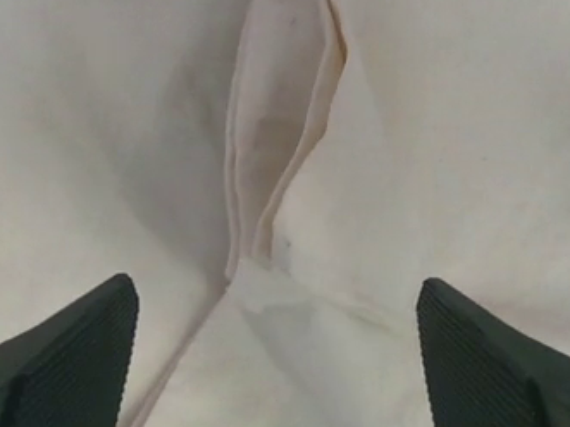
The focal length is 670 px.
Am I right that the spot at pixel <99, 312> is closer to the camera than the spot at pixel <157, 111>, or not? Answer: yep
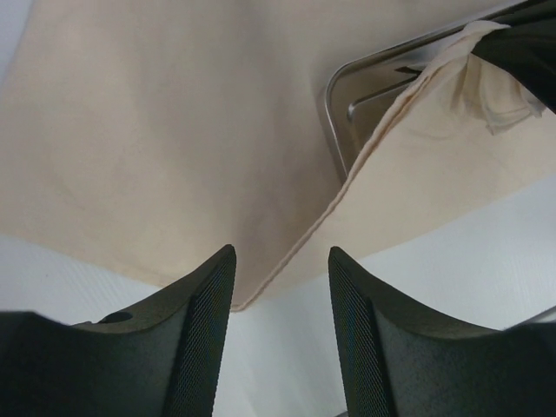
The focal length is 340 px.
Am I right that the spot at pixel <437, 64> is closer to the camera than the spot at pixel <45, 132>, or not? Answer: yep
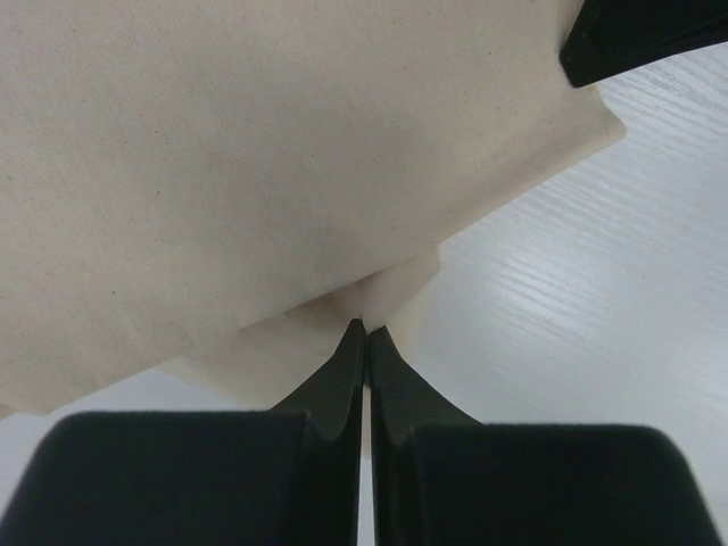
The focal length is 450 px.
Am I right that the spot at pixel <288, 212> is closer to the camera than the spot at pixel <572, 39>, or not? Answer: nope
